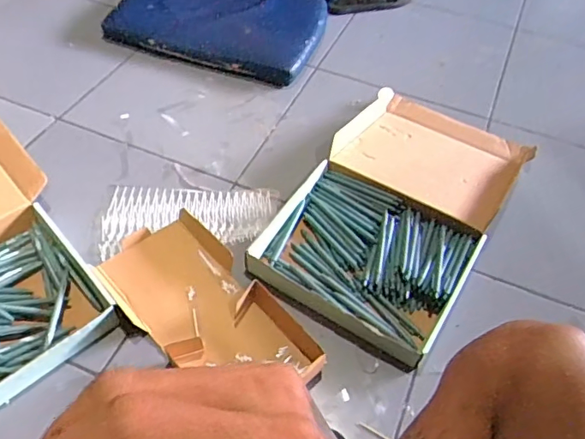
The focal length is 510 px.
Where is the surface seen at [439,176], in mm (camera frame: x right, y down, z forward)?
(280, -82, 964)

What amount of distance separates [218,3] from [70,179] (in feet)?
1.77

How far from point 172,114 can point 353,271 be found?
498mm

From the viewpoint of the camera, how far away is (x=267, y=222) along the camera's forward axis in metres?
0.86

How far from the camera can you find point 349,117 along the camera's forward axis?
98.5cm

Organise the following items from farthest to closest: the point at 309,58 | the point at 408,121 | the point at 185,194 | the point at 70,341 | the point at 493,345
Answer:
the point at 309,58
the point at 408,121
the point at 185,194
the point at 70,341
the point at 493,345

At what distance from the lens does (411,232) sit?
824 mm

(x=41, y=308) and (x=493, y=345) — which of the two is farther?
(x=41, y=308)

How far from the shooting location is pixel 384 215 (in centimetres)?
83.6

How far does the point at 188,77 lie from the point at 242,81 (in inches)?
4.48

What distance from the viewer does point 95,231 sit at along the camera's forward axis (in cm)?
84.9

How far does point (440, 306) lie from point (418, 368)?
9.6 centimetres

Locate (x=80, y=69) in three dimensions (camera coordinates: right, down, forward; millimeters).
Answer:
(-450, -318, 1080)

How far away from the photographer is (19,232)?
0.80m

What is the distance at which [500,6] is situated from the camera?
1.30 meters

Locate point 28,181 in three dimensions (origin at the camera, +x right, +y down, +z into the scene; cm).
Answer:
(-43.0, -6.2, 82.7)

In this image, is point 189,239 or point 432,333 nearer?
point 432,333

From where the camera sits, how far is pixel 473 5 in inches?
53.25

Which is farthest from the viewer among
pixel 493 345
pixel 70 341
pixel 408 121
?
pixel 408 121

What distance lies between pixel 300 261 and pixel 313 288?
59 mm

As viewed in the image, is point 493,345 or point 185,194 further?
point 185,194

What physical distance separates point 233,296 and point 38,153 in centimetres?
47.8

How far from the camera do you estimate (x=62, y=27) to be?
1164 millimetres
